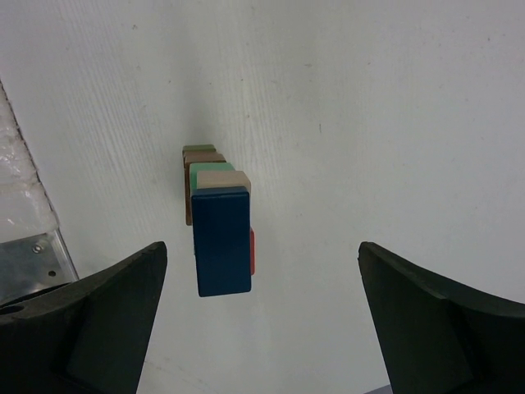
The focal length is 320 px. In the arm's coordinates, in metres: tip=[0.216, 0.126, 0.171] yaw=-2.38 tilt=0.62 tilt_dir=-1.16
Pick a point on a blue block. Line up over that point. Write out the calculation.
Blue block: at (221, 209)
Going straight down, the gripper lands at: (256, 223)
Offset right in the image ≈ -0.018 m
Offset up in the image ≈ 0.009 m
Image right, in the arm's axes = (cos(yaw), sin(yaw)) = (cos(-2.38), sin(-2.38)) = (-0.724, -0.690)
Image up, in the arm's axes = (-sin(yaw), cos(yaw)) = (0.690, -0.724)
Move = offset right × image right + offset up × image up = -0.018 × (-0.724, -0.690) + 0.009 × (0.690, -0.724) = (0.019, 0.006) m
New position = tip + move = (0.216, 0.126) + (0.019, 0.006) = (0.235, 0.132) m
Distance to move = √(0.019² + 0.006²) = 0.01992 m
Lined up before moving (within 0.02 m)? 0.01992 < 0.02, so yes
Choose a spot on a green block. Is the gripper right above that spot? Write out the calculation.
Green block: at (195, 167)
Going straight down, the gripper lands at: (256, 223)
Offset right in the image ≈ -0.029 m
Offset up in the image ≈ 0.019 m
Image right, in the arm's axes = (cos(yaw), sin(yaw)) = (cos(-2.38), sin(-2.38)) = (-0.724, -0.690)
Image up, in the arm's axes = (-sin(yaw), cos(yaw)) = (0.690, -0.724)
Move = offset right × image right + offset up × image up = -0.029 × (-0.724, -0.690) + 0.019 × (0.690, -0.724) = (0.034, 0.006) m
New position = tip + move = (0.216, 0.126) + (0.034, 0.006) = (0.250, 0.132) m
Distance to move = √(0.034² + 0.006²) = 0.035 m
Lined up (within 0.02 m)? 0.035 ≥ 0.02, so no
